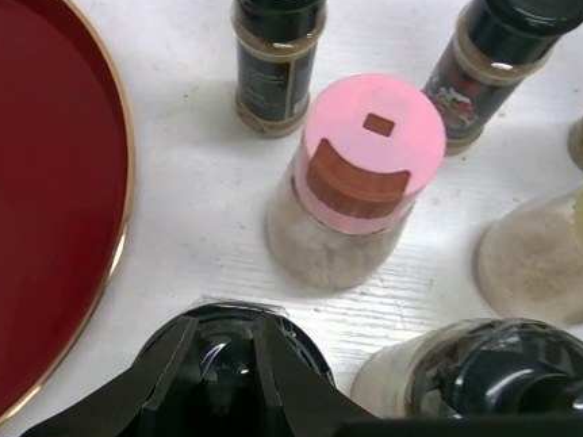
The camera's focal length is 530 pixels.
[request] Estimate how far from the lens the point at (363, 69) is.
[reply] Approx. 31.2 centimeters
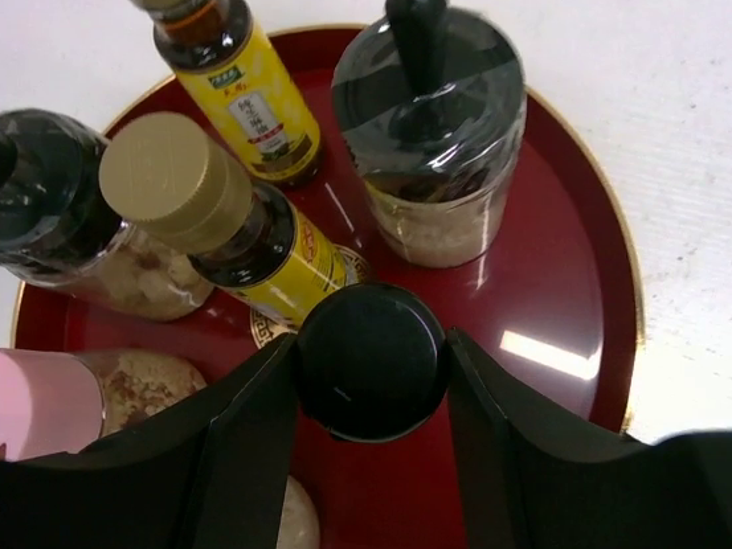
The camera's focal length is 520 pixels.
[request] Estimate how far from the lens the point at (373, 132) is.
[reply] Approx. 16.2 centimeters
